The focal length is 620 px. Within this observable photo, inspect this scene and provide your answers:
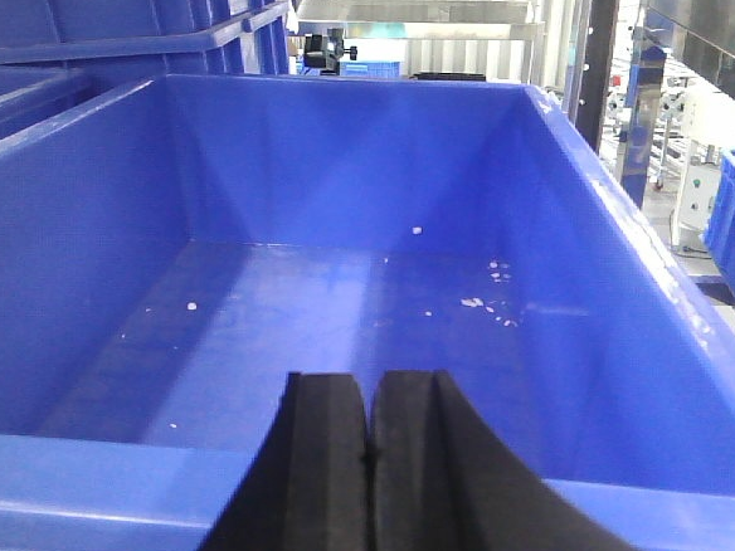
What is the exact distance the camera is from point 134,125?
1.662 feet

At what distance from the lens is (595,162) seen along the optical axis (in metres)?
0.359

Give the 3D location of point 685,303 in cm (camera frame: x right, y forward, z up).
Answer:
(11.3, 22.6, -1.0)

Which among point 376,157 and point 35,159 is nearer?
point 35,159

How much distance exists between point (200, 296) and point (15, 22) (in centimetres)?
31.8

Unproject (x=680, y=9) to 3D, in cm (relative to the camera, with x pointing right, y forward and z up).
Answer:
(37.7, 74.8, 32.2)

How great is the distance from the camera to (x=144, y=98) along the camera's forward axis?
52.3cm

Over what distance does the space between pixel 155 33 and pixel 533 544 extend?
0.600 meters

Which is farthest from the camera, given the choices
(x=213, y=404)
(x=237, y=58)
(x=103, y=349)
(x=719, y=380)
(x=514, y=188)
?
(x=237, y=58)

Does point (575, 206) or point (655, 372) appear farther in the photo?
point (575, 206)

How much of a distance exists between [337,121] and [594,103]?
471mm

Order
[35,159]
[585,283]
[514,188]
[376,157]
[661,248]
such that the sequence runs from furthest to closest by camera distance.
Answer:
[376,157] → [514,188] → [35,159] → [585,283] → [661,248]

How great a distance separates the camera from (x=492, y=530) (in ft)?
0.229

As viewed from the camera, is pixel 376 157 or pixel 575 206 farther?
pixel 376 157

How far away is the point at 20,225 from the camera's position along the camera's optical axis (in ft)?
1.213

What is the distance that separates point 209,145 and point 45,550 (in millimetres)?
487

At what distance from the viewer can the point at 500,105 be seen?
54.5 cm

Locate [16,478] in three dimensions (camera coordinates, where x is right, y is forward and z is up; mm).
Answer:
(-81, 148, -47)

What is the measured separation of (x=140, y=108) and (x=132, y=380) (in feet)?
0.743

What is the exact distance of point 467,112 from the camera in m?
0.550

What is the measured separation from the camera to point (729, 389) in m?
0.187

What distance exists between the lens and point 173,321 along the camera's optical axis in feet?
1.654

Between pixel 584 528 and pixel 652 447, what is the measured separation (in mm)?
186
